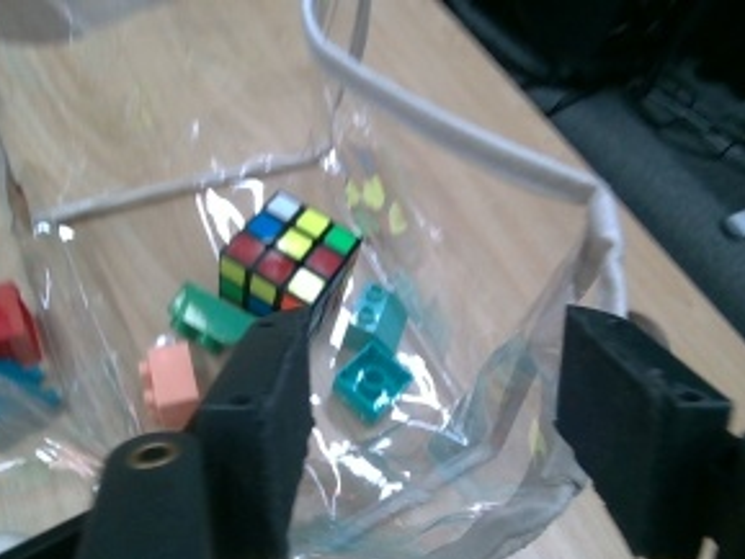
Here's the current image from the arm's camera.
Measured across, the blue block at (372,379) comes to 34 mm.
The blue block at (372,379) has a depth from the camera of 311 mm.
